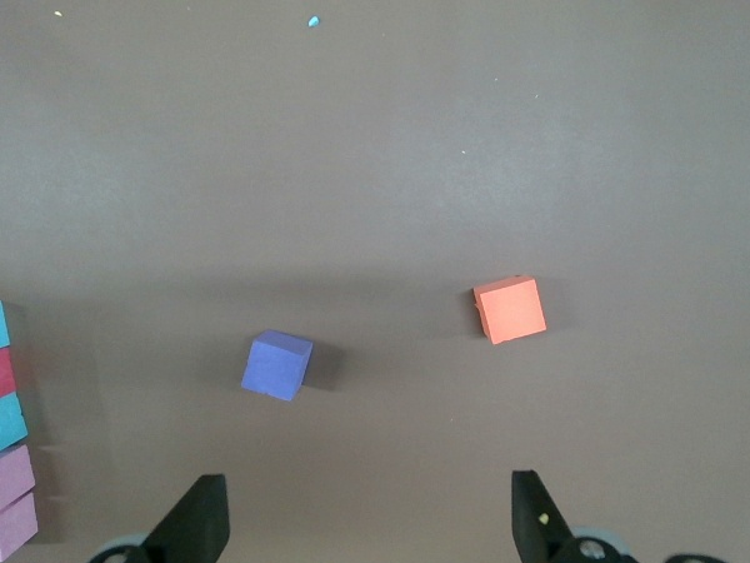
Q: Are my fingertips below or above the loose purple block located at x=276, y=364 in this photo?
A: below
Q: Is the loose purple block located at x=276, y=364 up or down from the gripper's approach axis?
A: down
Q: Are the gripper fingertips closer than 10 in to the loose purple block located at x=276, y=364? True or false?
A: false
